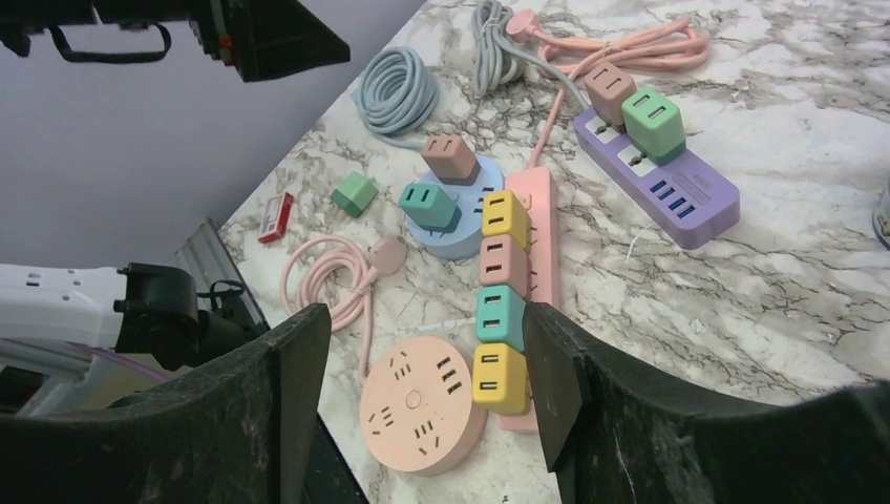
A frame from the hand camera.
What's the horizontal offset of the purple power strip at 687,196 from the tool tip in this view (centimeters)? The lateral offset of the purple power strip at 687,196 from the gripper fingertips is 18.5 cm to the right.
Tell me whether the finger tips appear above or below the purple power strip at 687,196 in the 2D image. The finger tips appear below the purple power strip at 687,196 in the 2D image.
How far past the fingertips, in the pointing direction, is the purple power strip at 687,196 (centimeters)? In the pointing direction, the distance still to close between the jaws and the purple power strip at 687,196 is 16.2 cm.
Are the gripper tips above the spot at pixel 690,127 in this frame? No.
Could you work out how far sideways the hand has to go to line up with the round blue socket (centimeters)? The arm's lateral step to align the jaws with the round blue socket is 1.6 cm to the right.
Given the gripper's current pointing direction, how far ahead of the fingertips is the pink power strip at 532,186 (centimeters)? Along where the gripper points, the separation between its tips and the pink power strip at 532,186 is 22.8 cm.
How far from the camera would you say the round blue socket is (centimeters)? In camera coordinates, the round blue socket has a depth of 42.5 cm.
